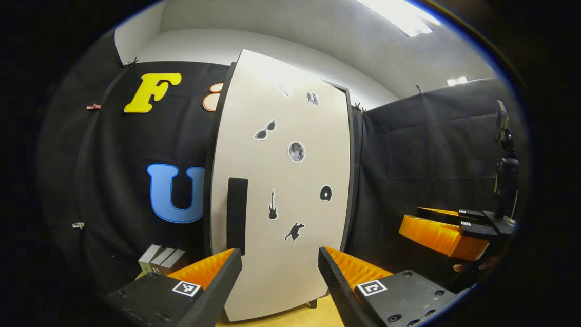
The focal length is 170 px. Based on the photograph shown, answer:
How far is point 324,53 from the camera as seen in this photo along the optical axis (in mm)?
1517

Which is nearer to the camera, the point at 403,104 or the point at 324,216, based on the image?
the point at 324,216

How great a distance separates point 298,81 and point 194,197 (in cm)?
73.0

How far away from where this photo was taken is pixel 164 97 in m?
0.661

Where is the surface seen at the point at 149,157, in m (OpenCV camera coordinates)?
(-0.704, -0.046, 0.603)

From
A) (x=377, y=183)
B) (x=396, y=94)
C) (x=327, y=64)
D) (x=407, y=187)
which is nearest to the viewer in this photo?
(x=407, y=187)

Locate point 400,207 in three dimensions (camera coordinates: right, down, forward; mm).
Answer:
(741, 312, 882)

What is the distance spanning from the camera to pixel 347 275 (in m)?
0.084

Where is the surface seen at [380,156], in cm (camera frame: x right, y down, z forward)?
(71.5, -7.3, 117.3)

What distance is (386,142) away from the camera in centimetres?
113.9

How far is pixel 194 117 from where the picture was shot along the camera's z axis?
0.745 metres

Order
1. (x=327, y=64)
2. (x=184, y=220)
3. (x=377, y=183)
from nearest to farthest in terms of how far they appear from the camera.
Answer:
(x=184, y=220)
(x=377, y=183)
(x=327, y=64)

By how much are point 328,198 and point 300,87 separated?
379 millimetres

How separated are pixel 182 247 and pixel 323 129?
2.909 ft

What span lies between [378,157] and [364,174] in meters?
0.198

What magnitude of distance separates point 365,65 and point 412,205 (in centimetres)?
190.7

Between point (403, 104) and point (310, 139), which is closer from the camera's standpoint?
point (310, 139)

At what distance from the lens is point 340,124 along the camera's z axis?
49.1 cm

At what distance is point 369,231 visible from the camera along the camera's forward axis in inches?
39.91

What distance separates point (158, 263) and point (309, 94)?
76.0cm

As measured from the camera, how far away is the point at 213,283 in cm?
7.1

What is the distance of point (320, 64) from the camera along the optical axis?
1387mm

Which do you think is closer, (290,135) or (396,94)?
(290,135)
